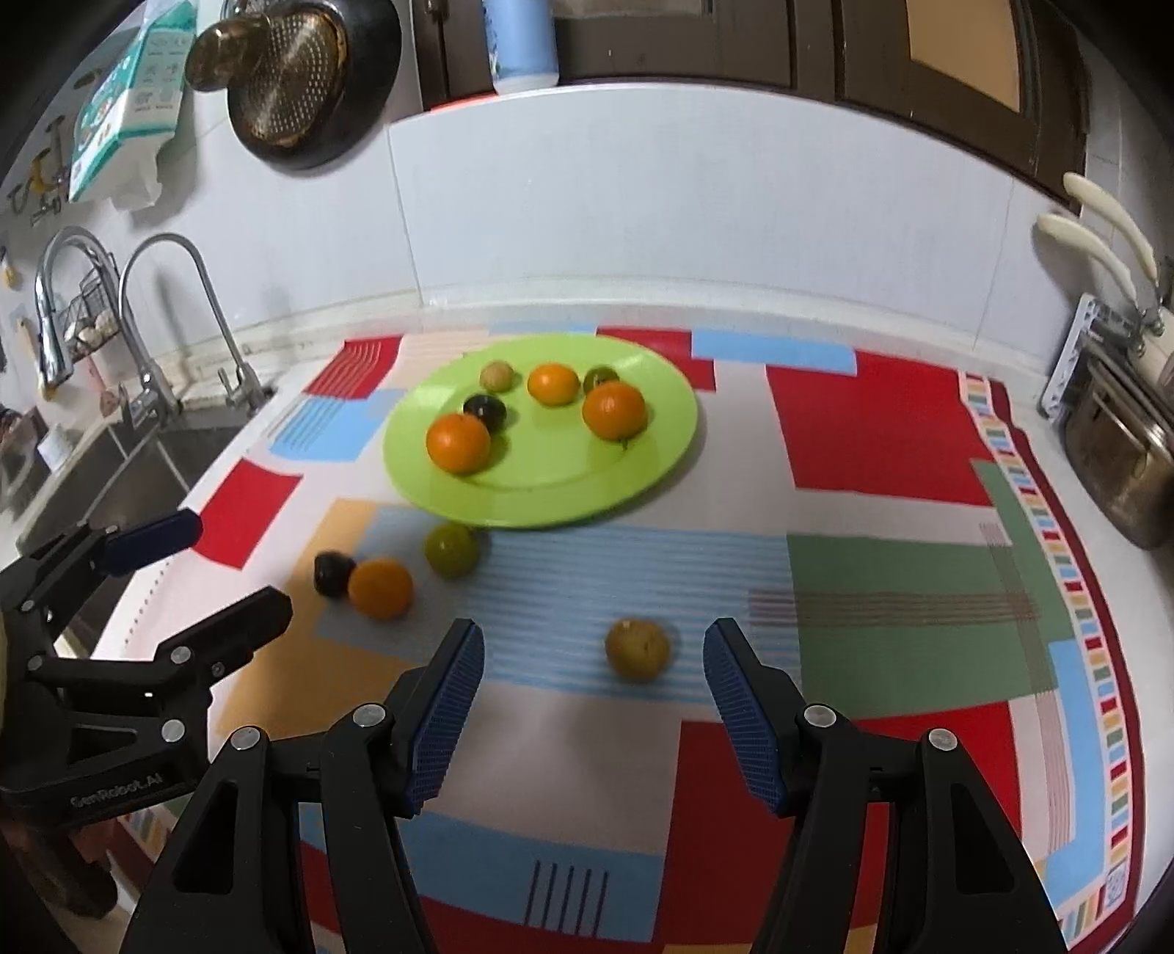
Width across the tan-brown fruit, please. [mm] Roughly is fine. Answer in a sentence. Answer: The tan-brown fruit is approximately 28mm in width.
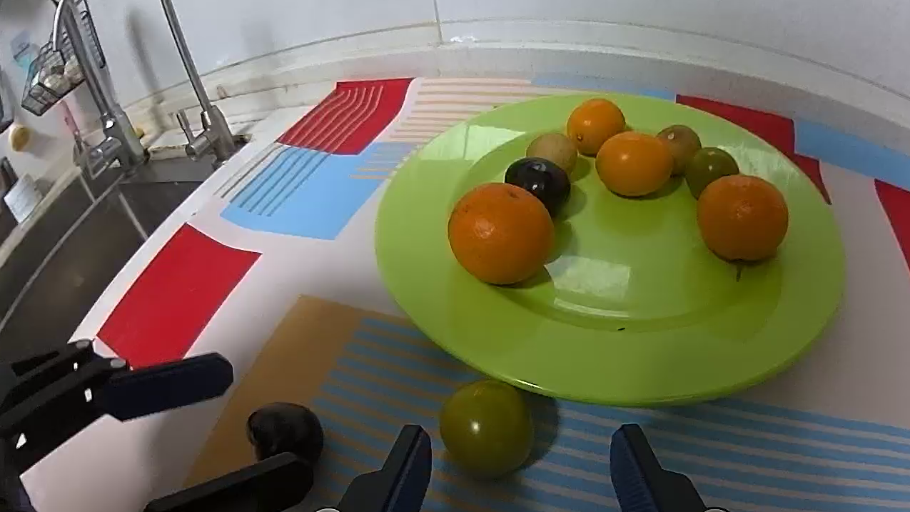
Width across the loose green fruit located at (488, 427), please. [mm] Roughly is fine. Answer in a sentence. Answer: The loose green fruit located at (488, 427) is approximately 27mm in width.
